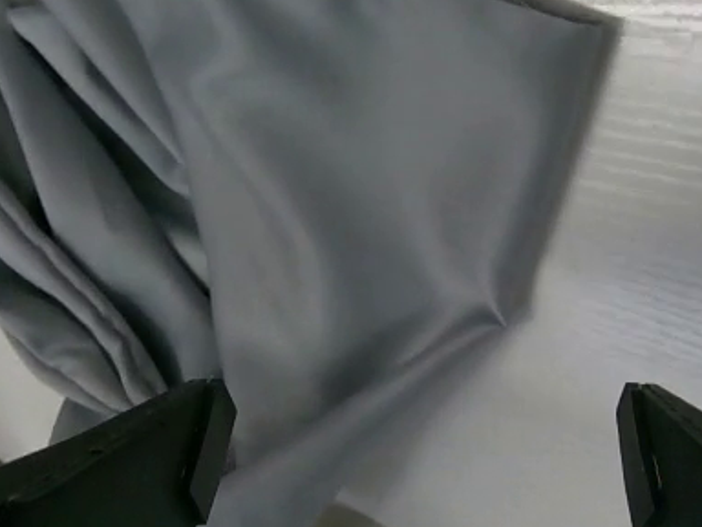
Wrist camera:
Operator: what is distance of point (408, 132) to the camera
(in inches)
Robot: approx. 8.9 in
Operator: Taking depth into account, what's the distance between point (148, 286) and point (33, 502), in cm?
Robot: approx. 25.5 cm
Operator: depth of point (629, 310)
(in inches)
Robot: approx. 7.6 in
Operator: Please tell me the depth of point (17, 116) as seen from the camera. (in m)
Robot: approx. 0.341 m
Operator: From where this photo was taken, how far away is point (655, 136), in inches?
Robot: approx. 6.8 in
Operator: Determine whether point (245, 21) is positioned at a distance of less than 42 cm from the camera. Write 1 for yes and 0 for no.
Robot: 1
